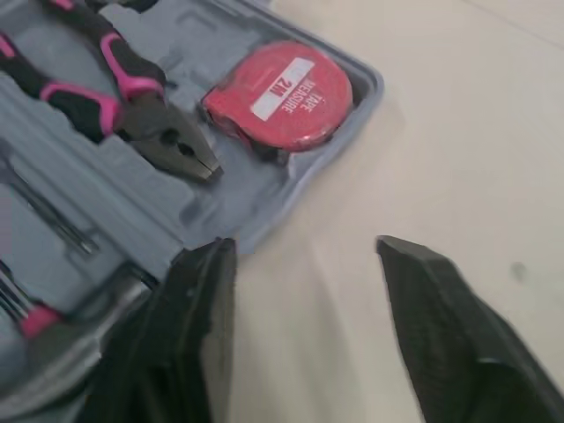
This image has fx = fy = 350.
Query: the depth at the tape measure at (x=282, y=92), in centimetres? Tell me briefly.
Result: The depth of the tape measure at (x=282, y=92) is 16.8cm.
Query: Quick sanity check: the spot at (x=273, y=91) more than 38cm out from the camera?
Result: No
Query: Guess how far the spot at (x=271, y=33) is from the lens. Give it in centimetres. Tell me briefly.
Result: Looking through the camera, the spot at (x=271, y=33) is about 19.3cm away.
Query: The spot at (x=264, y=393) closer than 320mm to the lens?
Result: Yes
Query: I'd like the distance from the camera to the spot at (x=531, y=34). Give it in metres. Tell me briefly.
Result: The camera sees the spot at (x=531, y=34) at a depth of 0.215m.
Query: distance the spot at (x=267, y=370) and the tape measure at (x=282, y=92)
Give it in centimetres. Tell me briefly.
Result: The spot at (x=267, y=370) and the tape measure at (x=282, y=92) are 12.6cm apart.
